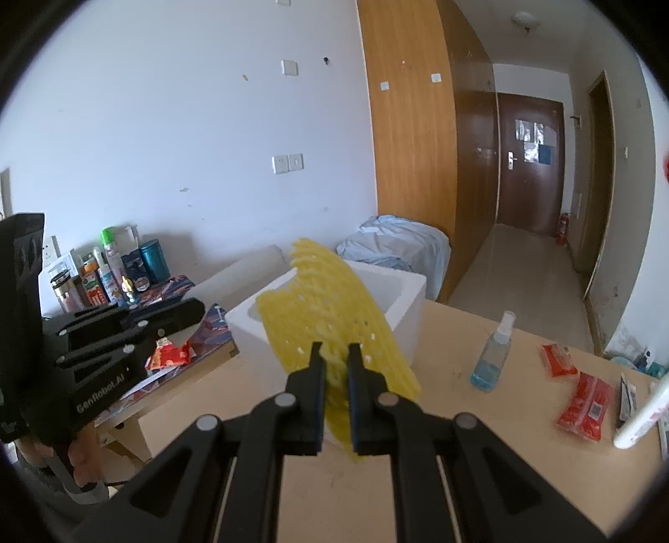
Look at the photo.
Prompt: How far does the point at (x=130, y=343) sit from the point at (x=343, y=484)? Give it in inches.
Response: The 3D distance between the point at (x=343, y=484) and the point at (x=130, y=343) comes to 10.3 inches.

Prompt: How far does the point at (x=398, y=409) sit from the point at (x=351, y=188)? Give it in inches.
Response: The 3D distance between the point at (x=351, y=188) and the point at (x=398, y=409) comes to 62.2 inches.

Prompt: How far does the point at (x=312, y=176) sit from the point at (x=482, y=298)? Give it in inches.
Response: The 3D distance between the point at (x=482, y=298) and the point at (x=312, y=176) comes to 59.1 inches.

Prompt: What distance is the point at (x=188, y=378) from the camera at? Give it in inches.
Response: From the viewpoint of this photo, the point at (x=188, y=378) is 15.8 inches away.

